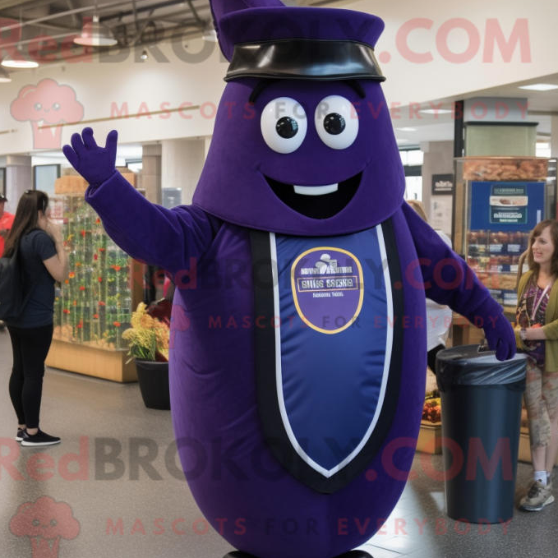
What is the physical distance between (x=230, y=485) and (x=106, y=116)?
37.5 feet

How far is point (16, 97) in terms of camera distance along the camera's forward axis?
620 inches

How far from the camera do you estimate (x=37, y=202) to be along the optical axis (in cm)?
519

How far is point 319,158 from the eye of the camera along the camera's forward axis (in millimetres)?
2803

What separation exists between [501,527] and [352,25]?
98.0 inches

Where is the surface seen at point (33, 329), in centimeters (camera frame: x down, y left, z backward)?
(32, 153, -519)

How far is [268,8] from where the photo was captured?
9.17 ft

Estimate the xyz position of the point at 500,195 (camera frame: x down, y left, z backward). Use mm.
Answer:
(-838, -2231, -8392)

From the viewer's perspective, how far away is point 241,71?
2.88 metres

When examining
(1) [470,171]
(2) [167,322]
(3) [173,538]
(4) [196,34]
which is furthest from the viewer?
(4) [196,34]

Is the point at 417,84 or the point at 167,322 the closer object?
the point at 167,322

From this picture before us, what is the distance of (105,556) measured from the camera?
3.62 meters

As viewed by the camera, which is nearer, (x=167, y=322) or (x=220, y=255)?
(x=220, y=255)

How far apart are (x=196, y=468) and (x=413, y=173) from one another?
57.3ft

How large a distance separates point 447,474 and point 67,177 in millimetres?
5352

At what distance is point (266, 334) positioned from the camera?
109 inches

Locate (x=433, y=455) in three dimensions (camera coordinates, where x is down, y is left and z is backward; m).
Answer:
(1.11, -0.97, -5.21)

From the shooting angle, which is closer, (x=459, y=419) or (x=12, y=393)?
(x=459, y=419)

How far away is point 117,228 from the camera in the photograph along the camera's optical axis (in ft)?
8.38

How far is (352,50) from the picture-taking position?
2.87m

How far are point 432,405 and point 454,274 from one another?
7.12 ft

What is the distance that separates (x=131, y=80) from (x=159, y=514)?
993 centimetres

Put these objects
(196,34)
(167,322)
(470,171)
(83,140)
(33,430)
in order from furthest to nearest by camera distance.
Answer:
(196,34)
(470,171)
(167,322)
(33,430)
(83,140)
